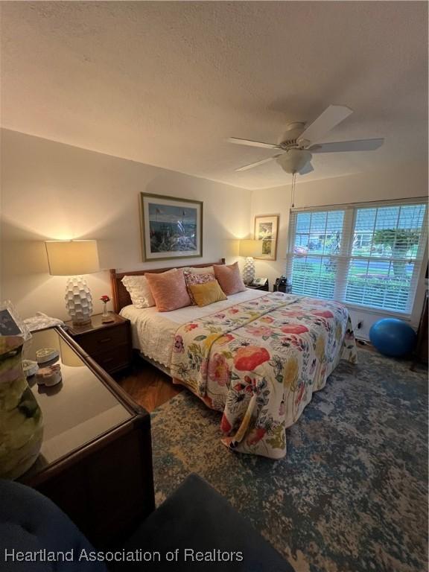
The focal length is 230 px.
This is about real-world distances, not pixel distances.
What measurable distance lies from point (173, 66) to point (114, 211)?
1.69 metres

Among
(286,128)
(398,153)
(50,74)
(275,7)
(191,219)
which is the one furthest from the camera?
(191,219)

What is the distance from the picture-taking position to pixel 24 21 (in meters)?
0.97

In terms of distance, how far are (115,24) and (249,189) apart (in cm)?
346

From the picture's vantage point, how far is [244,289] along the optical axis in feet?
11.3

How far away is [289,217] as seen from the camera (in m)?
3.85

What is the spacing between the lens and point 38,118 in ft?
5.62

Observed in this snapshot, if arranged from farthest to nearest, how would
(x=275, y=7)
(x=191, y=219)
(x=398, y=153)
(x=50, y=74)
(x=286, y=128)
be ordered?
(x=191, y=219) > (x=398, y=153) > (x=286, y=128) > (x=50, y=74) > (x=275, y=7)

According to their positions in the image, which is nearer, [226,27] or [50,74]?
[226,27]

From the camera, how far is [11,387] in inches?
24.6

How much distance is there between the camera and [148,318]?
2.38m

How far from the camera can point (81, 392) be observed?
40.3 inches

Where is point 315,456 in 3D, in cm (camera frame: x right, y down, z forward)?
(72, 121, 161)

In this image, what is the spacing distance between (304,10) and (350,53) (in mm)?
371

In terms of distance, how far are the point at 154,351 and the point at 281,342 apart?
1253 mm

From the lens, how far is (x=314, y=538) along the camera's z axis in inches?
46.8

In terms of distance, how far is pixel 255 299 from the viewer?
2.98m

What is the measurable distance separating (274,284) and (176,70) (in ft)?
11.2

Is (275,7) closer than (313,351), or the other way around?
(275,7)

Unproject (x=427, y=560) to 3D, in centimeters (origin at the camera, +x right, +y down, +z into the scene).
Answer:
(104, 135, 111)

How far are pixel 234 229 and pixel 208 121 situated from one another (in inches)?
94.5

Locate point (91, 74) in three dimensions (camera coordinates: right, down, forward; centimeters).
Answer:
(-69, -118, 126)

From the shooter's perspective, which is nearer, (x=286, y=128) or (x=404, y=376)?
(x=286, y=128)
